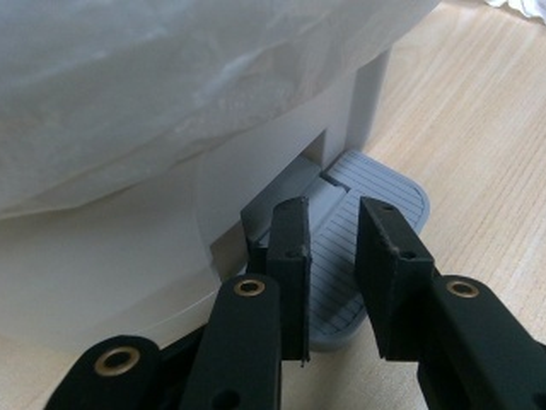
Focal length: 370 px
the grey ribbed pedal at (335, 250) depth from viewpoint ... 0.101 metres
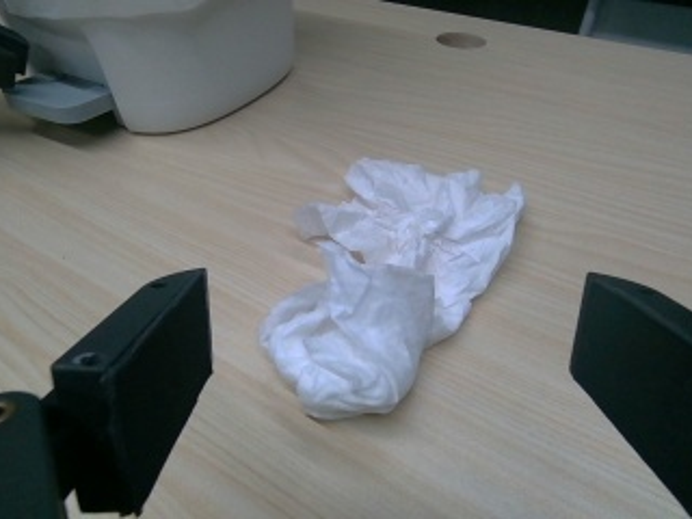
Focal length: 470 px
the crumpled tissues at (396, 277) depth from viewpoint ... 0.168 metres
